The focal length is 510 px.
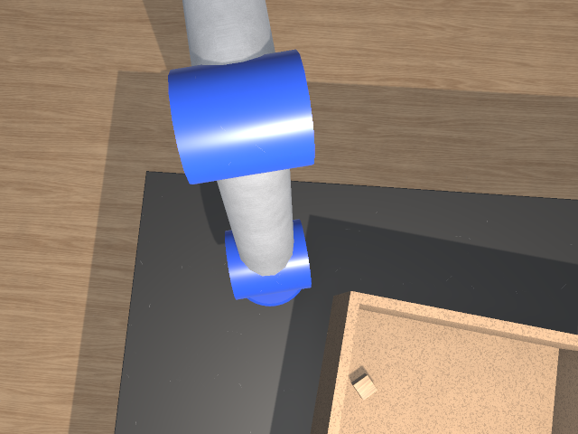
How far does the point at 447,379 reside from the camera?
86.7 centimetres

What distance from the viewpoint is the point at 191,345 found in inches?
34.27

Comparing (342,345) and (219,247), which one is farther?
(219,247)

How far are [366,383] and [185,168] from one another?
0.570 meters

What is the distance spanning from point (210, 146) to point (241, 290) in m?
0.330

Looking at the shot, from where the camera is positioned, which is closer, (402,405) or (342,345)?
(342,345)

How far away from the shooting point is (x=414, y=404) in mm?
858

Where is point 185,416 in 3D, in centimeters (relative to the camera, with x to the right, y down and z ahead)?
(-17.5, 33.6, 84.9)

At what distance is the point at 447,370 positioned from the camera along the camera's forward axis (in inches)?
34.22

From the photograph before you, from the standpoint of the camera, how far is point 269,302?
852 millimetres

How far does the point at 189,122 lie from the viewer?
387mm

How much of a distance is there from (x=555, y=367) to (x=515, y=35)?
5.051 ft

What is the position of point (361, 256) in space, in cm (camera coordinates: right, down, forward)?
(12.8, 6.9, 90.5)

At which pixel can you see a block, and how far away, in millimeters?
(364, 386), 834 millimeters

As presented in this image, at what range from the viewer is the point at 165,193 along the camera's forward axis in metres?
0.919

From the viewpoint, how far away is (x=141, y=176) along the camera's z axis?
187.8cm

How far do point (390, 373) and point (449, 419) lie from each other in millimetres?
118

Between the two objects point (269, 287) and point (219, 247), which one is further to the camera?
point (219, 247)
